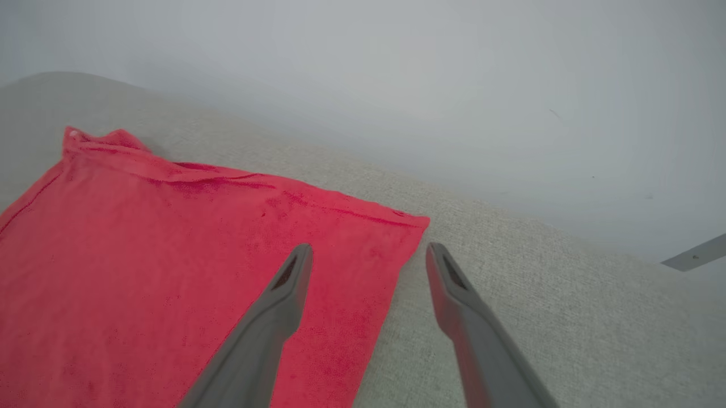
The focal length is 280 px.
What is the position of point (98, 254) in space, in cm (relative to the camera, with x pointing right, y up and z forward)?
(-21.5, -4.2, 22.2)

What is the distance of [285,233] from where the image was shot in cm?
24.3

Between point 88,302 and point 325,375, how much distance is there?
185 mm

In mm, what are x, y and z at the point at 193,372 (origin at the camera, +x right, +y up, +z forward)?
(-109, -109, 177)

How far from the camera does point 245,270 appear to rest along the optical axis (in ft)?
0.727

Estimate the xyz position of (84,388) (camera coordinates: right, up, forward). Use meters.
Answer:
(-0.180, -0.120, 0.170)

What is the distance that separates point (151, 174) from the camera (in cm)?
26.4

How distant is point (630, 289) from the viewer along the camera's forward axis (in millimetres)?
236

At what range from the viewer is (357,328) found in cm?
19.9

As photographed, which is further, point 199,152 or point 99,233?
point 199,152

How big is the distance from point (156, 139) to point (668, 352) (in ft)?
1.677

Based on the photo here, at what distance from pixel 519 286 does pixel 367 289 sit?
12.5 centimetres

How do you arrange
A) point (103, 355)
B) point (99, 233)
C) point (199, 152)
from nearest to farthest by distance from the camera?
point (103, 355) → point (99, 233) → point (199, 152)

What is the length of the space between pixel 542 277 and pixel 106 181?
1.333 feet

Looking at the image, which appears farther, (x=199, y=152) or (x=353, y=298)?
(x=199, y=152)

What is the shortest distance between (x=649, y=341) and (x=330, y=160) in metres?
0.317

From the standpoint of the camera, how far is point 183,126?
12.50 inches

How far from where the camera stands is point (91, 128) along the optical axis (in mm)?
310

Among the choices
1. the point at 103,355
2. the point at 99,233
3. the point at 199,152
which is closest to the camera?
the point at 103,355

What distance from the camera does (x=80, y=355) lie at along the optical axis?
0.181 metres

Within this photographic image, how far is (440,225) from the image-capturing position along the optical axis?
25.8 cm

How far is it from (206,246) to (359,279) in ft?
0.427

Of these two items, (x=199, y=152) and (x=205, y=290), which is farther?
(x=199, y=152)
